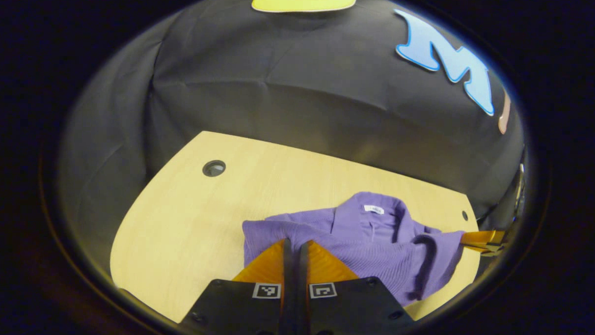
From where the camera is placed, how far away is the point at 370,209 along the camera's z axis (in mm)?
297

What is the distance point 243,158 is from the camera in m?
0.39

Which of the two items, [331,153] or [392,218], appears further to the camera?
[331,153]

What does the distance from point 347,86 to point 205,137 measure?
457mm

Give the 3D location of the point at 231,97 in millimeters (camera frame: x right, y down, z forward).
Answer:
(-203, -251, 409)

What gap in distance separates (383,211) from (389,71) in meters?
0.38

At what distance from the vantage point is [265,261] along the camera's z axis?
92 mm

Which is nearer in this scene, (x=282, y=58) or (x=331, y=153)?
(x=282, y=58)

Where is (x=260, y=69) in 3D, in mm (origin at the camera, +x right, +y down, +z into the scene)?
(-99, -306, 342)

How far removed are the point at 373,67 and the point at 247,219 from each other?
0.47m

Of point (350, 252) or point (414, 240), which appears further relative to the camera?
point (414, 240)

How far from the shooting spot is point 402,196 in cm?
36.4

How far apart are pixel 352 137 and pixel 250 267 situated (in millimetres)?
407

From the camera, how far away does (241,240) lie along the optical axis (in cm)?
21.8

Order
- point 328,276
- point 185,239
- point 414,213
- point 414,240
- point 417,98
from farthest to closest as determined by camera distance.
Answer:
point 414,213 → point 417,98 → point 414,240 → point 185,239 → point 328,276

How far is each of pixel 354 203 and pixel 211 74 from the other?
1.939 ft

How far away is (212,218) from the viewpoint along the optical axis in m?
0.24

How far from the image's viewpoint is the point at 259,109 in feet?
1.37

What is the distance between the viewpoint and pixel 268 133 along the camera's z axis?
1.499 ft

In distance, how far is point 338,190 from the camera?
0.35 meters

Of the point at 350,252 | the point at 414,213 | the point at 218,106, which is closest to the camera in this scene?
the point at 350,252

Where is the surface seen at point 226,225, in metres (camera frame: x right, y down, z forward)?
(-0.125, 0.114, 0.234)

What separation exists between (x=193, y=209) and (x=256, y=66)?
43.2 cm
